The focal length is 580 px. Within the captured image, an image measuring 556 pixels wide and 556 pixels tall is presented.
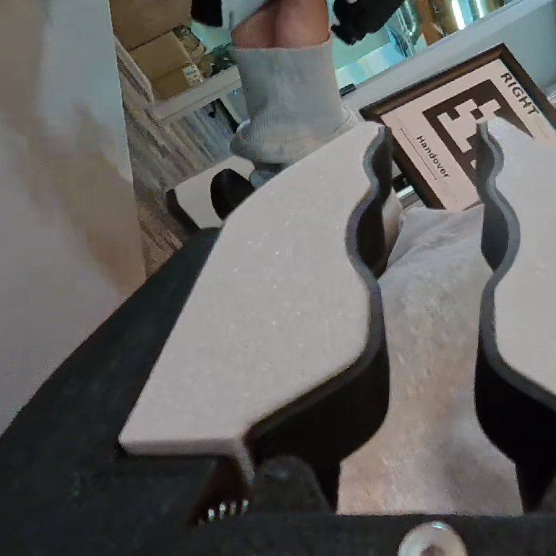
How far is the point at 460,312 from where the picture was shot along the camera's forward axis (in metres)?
0.316

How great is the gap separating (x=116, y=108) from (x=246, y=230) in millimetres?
307

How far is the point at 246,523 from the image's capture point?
60 mm

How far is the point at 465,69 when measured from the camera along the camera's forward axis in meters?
0.912

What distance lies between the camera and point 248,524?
0.198 feet

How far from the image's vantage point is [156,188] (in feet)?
10.975

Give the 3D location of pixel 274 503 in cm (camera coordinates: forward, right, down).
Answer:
(6.5, 0.1, 2.1)

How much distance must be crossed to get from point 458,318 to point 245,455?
0.264 m

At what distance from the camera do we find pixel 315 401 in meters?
0.072

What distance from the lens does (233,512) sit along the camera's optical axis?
2.89 inches

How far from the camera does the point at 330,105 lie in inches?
16.91

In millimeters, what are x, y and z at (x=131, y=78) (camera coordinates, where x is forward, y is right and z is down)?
(4167, -928, -1377)

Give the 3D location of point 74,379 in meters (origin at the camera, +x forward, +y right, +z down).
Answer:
(0.083, -0.022, 0.011)

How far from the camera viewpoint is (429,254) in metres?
0.378
